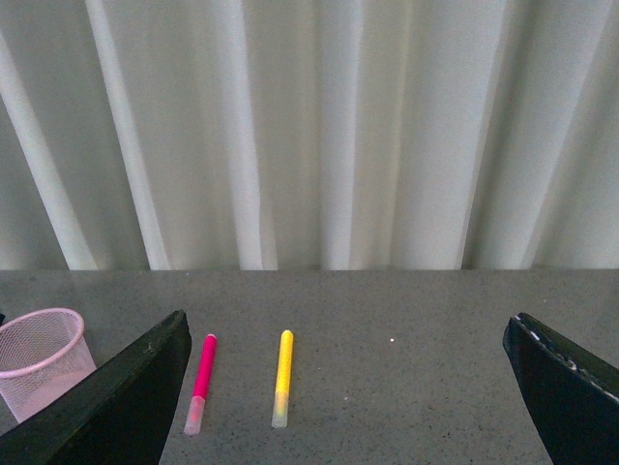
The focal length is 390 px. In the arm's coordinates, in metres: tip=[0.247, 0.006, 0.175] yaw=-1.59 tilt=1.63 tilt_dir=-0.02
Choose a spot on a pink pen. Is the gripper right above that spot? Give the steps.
Pink pen: at (200, 389)
Going straight down, the gripper lands: below the image
Gap right in the image ≈ -0.136 m
Gap up in the image ≈ 0.220 m
Image right, in the arm's axes = (cos(yaw), sin(yaw)) = (cos(-1.59), sin(-1.59)) = (-0.019, -1.000)
Image up, in the arm's axes = (-sin(yaw), cos(yaw)) = (1.000, -0.019)
Move = gap right × image right + gap up × image up = -0.136 × (-0.019, -1.000) + 0.220 × (1.000, -0.019) = (0.223, 0.132) m
Target = tip + move = (0.247, 0.006) + (0.223, 0.132) = (0.470, 0.138) m
Distance to move = √(0.223² + 0.132²) = 0.259 m
Lined up (within 0.02 m)? 0.259 ≥ 0.02, so no
